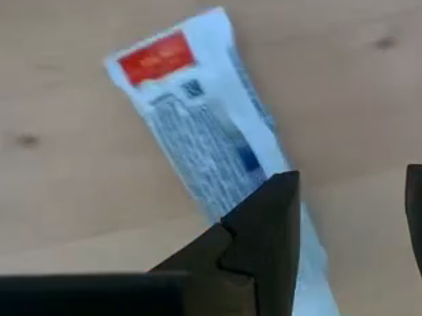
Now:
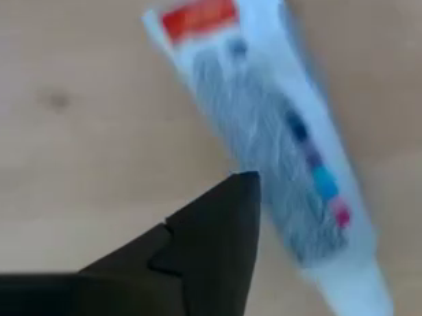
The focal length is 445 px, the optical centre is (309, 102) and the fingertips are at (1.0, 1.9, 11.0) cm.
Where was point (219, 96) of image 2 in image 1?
[177, 131]
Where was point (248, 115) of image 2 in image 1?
[203, 148]
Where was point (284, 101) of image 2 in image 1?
[236, 134]
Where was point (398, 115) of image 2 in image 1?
[344, 143]
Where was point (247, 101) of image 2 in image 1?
[202, 135]
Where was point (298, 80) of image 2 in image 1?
[248, 113]
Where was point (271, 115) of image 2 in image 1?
[225, 147]
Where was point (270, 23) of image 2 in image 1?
[222, 63]
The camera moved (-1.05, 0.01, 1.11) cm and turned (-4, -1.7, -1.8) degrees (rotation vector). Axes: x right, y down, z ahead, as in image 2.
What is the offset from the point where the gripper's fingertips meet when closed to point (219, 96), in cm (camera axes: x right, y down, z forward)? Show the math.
Same point in image 1: (177, 131)
Lens distortion: small
Without the rotation = (177, 131) rotated by (4, 1.7, 1.8) degrees = (191, 96)
Disparity in x = 191 - 219 = -28 px
Pixels from centre = 191 - 309 = -118 px
Depth = (focal length * move right - pixels from centre * move ahead) / disparity = (445 * (-1.05) - (-118) * 1.11) / (-28) = (-467.25 - (-130.98)) / (-28) = -336.27 / (-28) = 12.0 cm
Right of the camera = (x - centre x) * depth / focal length = (219 - 309) * 12.0 / 445 = -2.4 cm
Down from the camera = (y - centre y) * depth / focal length = (96 - 102) * 12.0 / 445 = -0.2 cm
Offset = (right, down, depth) - fingertips = (-2.4, -0.2, 12.0) - (1.0, 1.9, 11.0) = (-3.4, -2.1, 1.0) cm
Between the fingers? no
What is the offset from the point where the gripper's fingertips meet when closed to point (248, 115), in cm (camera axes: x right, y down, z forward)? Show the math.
Same point in image 1: (203, 148)
Lens distortion: small
Without the rotation = (203, 148) rotated by (4, 1.7, 1.8) degrees = (216, 113)
Disparity in x = 216 - 248 = -32 px
Pixels from centre = 216 - 309 = -93 px
Depth = (focal length * move right - pixels from centre * move ahead) / disparity = (445 * (-1.05) - (-93) * 1.11) / (-32) = (-467.25 - (-103.23)) / (-32) = -364.02 / (-32) = 11.4 cm
Right of the camera = (x - centre x) * depth / focal length = (248 - 309) * 11.4 / 445 = -1.6 cm
Down from the camera = (y - centre y) * depth / focal length = (115 - 102) * 11.4 / 445 = 0.3 cm
Offset = (right, down, depth) - fingertips = (-1.6, 0.3, 11.4) - (1.0, 1.9, 11.0) = (-2.6, -1.6, 0.4) cm
Between the fingers? maybe
